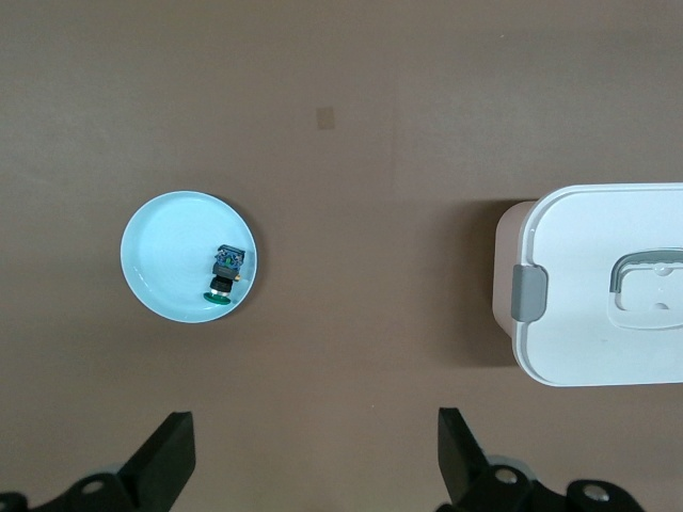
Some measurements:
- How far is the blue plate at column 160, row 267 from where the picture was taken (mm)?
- 588mm
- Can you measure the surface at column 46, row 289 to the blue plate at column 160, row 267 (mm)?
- 168mm
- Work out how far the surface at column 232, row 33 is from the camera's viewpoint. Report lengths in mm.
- 538mm
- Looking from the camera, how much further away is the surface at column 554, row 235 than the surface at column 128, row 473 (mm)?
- 335mm
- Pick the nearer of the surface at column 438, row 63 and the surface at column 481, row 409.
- The surface at column 438, row 63
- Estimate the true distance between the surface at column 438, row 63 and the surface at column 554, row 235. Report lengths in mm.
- 282mm
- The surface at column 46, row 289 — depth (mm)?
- 587mm
